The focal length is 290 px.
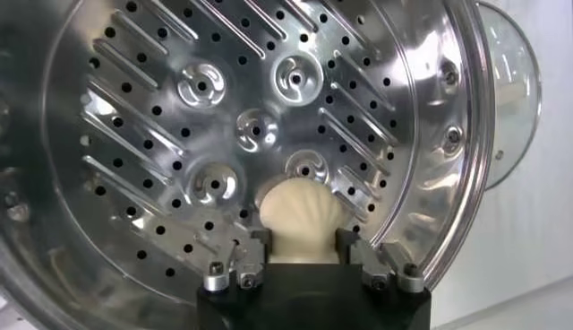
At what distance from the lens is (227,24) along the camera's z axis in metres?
0.215

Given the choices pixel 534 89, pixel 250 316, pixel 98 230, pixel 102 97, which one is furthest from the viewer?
pixel 534 89

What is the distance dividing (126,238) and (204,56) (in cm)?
14.2

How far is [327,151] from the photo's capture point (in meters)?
0.241

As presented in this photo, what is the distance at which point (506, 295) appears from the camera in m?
0.496

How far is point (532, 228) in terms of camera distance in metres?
0.497

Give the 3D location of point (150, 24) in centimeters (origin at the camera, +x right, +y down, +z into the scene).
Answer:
(-9.7, -9.9, 20.4)

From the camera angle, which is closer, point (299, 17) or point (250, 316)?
point (250, 316)

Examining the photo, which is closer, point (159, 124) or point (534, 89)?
point (159, 124)

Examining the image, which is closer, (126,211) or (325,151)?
(126,211)

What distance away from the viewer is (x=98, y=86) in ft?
0.647

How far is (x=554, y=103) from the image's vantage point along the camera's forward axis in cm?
48.0

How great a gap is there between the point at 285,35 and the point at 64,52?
149mm

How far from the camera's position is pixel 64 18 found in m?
0.181

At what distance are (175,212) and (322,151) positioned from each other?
0.402ft

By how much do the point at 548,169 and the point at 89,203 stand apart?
651 mm

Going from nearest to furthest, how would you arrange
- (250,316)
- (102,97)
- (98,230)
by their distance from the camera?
1. (250,316)
2. (102,97)
3. (98,230)

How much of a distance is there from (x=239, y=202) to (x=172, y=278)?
0.083 metres

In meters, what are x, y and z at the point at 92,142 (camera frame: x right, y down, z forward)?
(-0.139, -0.017, 0.205)

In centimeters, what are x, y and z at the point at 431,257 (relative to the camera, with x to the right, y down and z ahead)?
(10.9, 7.0, 22.4)

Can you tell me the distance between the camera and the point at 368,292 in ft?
0.461

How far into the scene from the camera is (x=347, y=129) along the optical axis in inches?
9.55

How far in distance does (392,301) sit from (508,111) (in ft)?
1.519
